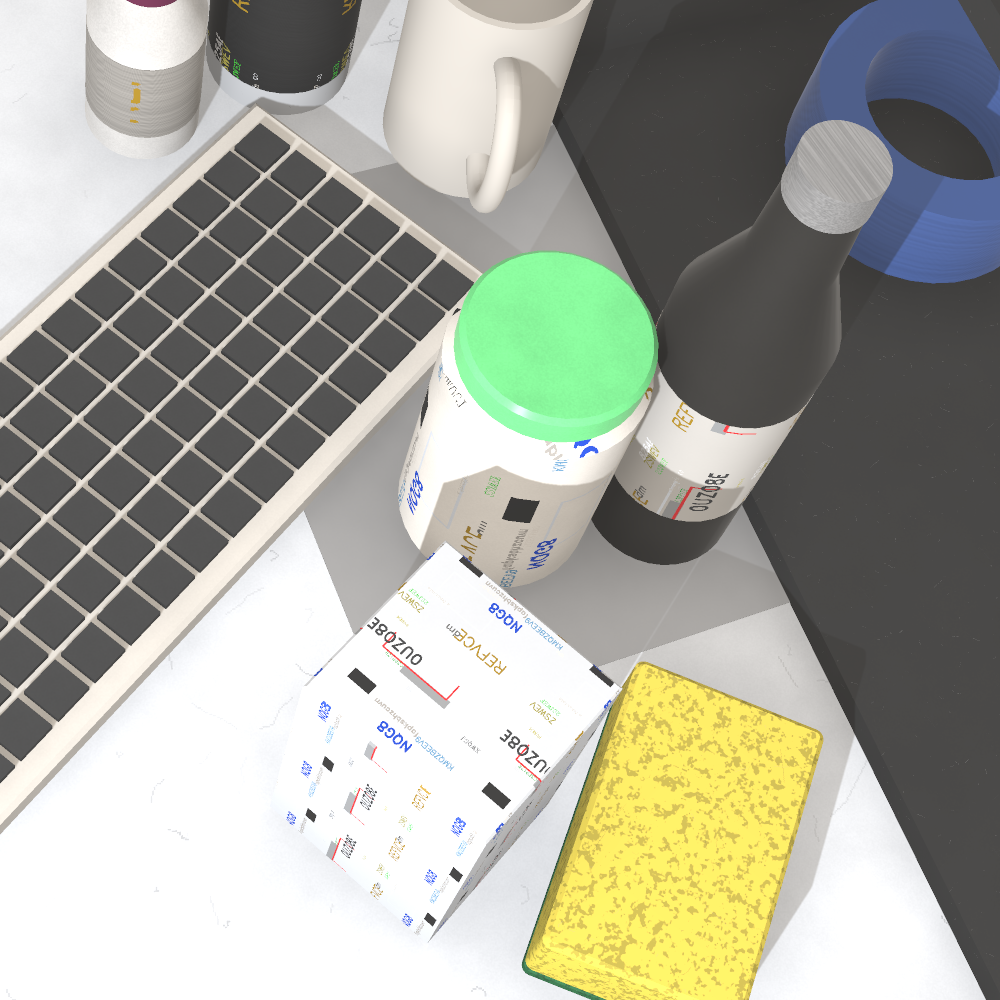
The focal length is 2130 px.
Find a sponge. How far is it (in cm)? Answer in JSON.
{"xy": [675, 846], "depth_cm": 73.8}
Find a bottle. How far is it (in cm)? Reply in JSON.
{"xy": [743, 351], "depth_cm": 69.8}
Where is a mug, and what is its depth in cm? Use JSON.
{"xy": [477, 88], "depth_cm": 82.4}
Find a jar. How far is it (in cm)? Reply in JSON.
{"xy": [528, 413], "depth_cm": 69.6}
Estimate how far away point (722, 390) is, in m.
0.711
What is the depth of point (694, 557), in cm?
83.3
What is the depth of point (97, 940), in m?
0.729
